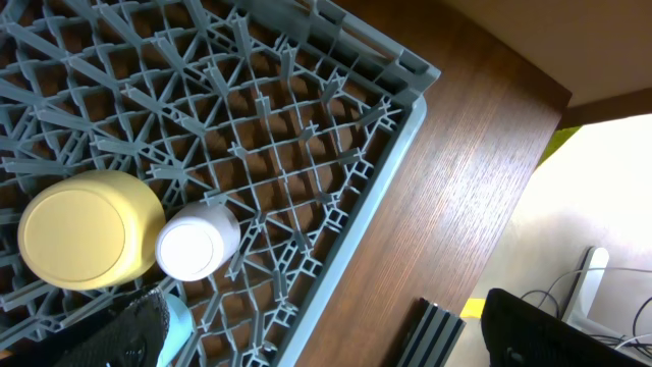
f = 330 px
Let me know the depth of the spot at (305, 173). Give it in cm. Close to 40.2 cm.
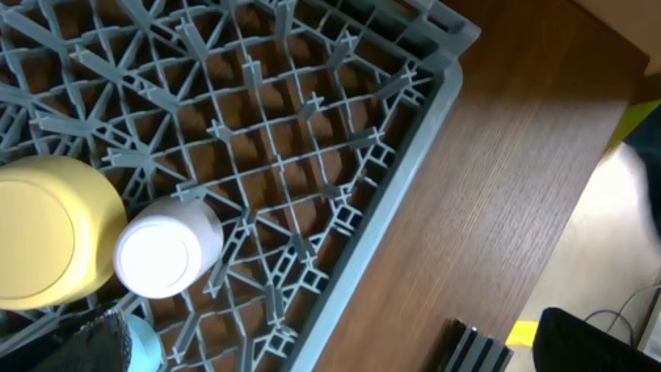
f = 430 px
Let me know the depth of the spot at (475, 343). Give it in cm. Close to 42.7 cm.
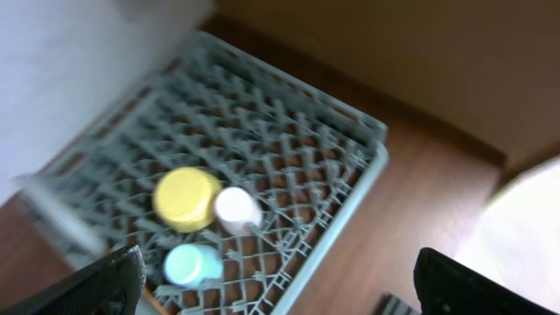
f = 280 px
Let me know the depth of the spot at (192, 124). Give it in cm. Close to 62.9 cm.
